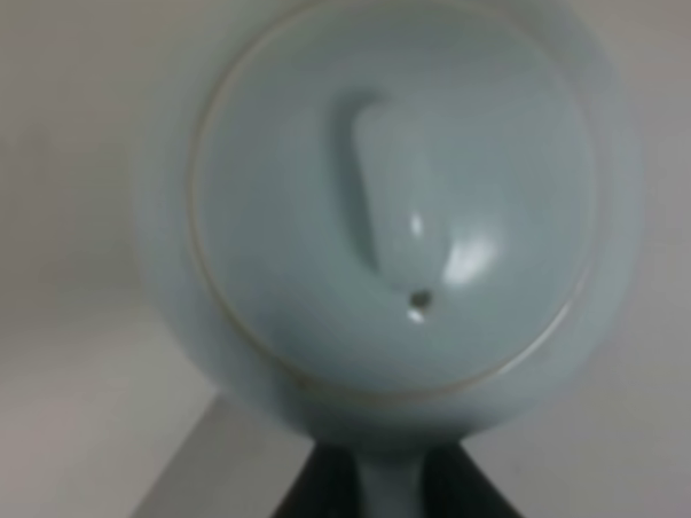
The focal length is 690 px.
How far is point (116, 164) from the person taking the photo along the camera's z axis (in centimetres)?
19.5

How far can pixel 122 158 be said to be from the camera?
0.639ft

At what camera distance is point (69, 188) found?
0.19 m

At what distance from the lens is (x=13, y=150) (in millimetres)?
171

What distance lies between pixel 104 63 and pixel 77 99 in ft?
0.04

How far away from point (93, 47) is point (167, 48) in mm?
20

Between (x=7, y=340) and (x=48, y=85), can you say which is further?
(x=7, y=340)

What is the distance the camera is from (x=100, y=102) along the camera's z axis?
0.588ft

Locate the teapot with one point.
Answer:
(397, 220)

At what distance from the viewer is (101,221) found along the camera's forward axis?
0.20 meters

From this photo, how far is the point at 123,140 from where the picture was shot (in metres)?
0.19

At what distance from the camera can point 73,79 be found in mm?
170

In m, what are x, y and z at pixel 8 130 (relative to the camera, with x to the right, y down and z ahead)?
(-0.080, -0.031, 0.166)

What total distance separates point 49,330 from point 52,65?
0.09 m

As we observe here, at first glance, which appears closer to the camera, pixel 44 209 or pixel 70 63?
pixel 70 63

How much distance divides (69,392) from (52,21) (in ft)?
0.39

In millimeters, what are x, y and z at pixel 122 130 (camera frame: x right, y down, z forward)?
(-60, -35, 189)
